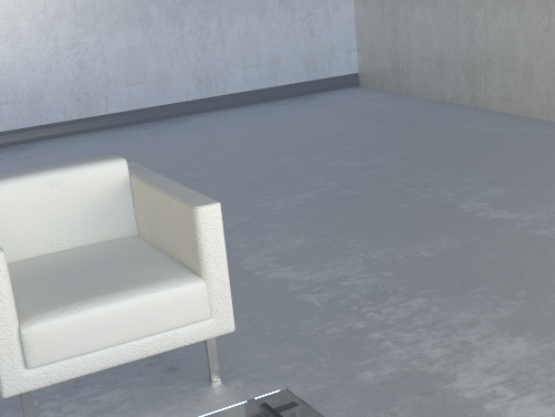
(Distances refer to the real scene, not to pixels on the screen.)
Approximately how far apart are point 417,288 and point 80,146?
396 cm

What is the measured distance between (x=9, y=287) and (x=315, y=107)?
5.24m

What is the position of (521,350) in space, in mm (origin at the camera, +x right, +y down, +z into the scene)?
(809, 470, 3198)

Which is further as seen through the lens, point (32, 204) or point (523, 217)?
point (523, 217)

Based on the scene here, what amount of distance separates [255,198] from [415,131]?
1752mm

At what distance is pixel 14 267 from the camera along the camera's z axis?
334 centimetres

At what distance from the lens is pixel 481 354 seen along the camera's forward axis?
3.20 metres

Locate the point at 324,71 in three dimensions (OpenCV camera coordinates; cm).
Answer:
(41, -119, 854)

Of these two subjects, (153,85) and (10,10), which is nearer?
(10,10)

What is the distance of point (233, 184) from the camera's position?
5.72 metres

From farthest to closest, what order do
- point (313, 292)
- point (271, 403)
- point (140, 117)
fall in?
point (140, 117) → point (313, 292) → point (271, 403)

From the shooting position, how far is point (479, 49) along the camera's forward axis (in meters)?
7.13

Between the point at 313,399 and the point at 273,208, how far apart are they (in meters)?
2.21

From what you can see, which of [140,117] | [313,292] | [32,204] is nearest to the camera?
[32,204]

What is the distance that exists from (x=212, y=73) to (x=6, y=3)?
1684 millimetres

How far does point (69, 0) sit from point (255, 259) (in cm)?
381

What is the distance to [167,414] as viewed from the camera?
9.91ft

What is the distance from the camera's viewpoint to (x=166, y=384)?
323cm

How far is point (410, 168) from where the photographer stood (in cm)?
568

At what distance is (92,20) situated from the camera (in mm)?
7534

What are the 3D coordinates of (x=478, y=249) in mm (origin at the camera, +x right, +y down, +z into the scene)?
(871, 177, 4208)

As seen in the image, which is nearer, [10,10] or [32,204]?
[32,204]

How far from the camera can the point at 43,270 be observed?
10.7 ft
